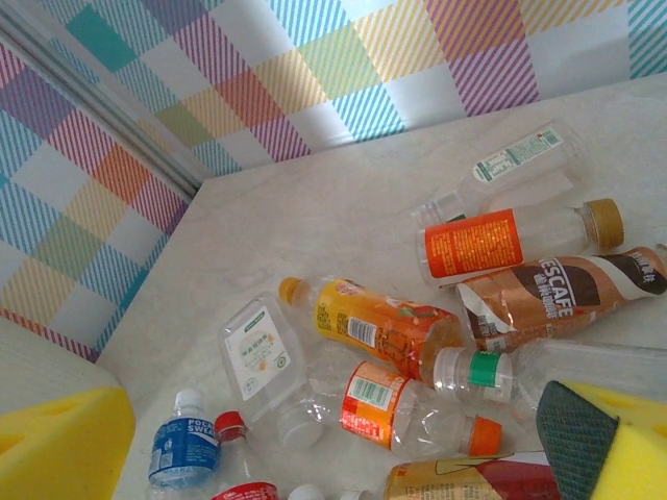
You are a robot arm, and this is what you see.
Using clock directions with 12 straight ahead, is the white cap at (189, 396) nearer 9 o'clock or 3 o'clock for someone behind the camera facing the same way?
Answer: 9 o'clock
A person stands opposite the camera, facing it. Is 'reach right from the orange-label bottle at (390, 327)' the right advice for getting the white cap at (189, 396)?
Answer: yes
